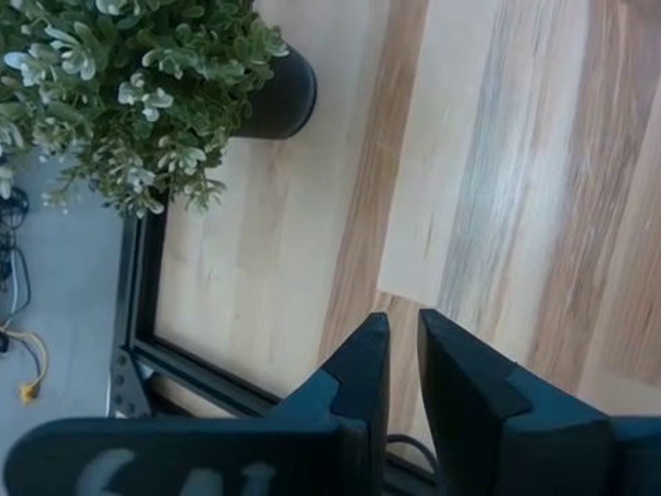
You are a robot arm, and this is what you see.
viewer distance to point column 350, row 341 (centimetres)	8.6
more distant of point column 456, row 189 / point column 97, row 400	point column 97, row 400
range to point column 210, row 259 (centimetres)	39.3
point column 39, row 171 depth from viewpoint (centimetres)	234.2
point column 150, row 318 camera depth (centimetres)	43.4
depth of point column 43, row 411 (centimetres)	239.6
